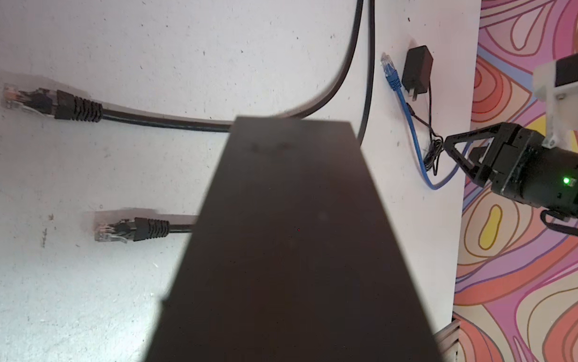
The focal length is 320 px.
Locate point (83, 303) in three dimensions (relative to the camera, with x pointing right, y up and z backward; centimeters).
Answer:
(-12.7, -7.1, -18.8)

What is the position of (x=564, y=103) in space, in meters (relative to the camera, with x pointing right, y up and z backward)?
(0.289, 0.074, -0.344)

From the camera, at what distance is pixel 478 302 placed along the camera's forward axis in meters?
0.70

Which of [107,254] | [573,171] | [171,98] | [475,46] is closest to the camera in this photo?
[107,254]

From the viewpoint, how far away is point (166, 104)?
0.743 feet

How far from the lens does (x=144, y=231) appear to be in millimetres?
203

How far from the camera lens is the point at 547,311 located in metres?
0.61

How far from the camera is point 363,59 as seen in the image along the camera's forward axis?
397 millimetres

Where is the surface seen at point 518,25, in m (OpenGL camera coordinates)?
(0.488, 0.303, -0.712)

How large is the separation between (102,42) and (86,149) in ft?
0.20

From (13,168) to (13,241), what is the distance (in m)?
0.04

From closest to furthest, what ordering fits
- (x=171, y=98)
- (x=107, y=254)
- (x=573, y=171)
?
(x=107, y=254)
(x=171, y=98)
(x=573, y=171)

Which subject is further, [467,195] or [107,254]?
[467,195]

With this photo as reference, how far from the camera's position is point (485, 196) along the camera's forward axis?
2.343 ft

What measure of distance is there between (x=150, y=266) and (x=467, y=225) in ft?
2.39

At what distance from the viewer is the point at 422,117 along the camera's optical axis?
0.52 m

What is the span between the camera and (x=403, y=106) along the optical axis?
18.05 inches

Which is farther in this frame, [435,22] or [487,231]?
[487,231]

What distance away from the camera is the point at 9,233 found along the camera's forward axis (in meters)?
0.17

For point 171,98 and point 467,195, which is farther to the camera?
point 467,195

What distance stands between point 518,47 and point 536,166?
50.5 centimetres

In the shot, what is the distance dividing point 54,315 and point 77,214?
5.7 cm

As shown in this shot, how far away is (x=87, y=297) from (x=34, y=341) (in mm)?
32
